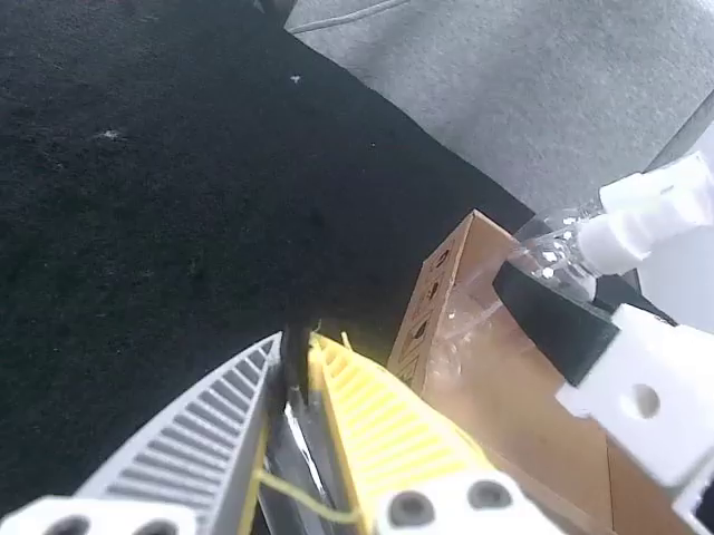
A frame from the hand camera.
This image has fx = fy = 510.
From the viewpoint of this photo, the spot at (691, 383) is 0.14 m away.
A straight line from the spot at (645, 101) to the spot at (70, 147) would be 0.44 m long.
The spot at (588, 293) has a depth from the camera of 0.22 m.
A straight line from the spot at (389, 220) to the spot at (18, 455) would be 0.24 m long.
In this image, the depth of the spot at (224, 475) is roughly 0.09 m.
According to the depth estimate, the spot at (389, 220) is 0.34 m from the camera.
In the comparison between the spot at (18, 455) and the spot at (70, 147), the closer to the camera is the spot at (18, 455).
